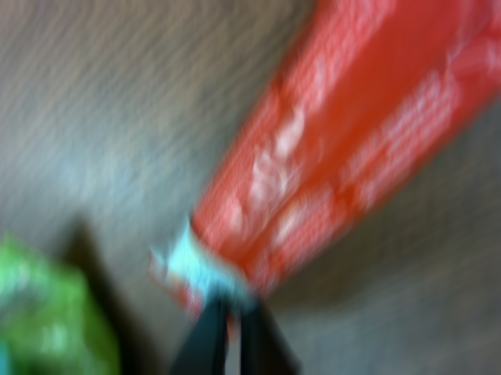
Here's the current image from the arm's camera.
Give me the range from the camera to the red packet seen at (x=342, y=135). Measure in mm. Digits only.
63
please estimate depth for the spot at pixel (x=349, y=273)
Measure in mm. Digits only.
90
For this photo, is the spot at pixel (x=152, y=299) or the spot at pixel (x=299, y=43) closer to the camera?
spot at pixel (x=299, y=43)
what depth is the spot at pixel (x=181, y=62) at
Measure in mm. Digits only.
84
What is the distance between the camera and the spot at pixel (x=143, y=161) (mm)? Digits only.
94
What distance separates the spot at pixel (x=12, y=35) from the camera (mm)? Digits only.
93
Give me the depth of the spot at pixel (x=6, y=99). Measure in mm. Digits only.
99
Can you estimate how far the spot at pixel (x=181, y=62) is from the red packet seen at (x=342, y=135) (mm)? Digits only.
46
